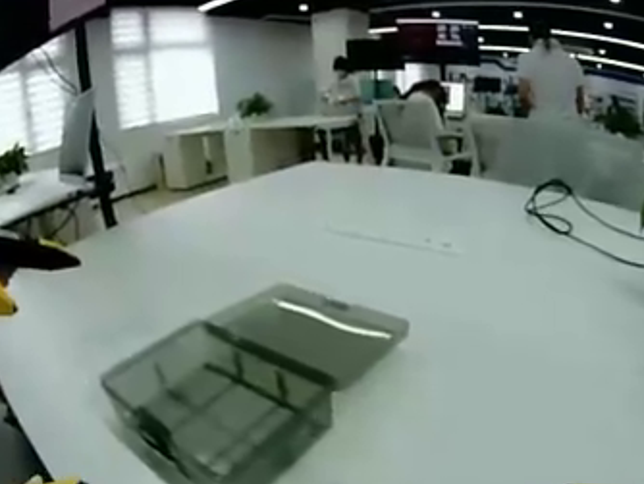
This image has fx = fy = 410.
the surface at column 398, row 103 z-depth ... 224.1 cm
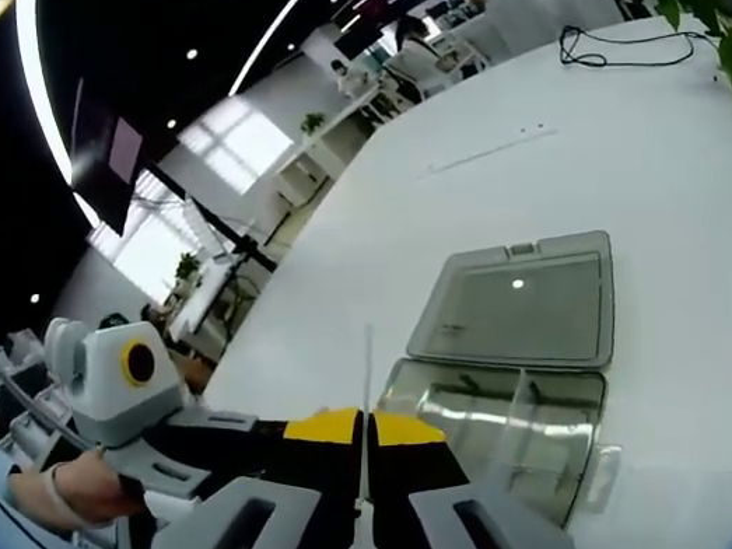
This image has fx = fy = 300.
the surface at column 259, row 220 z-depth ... 474.2 cm
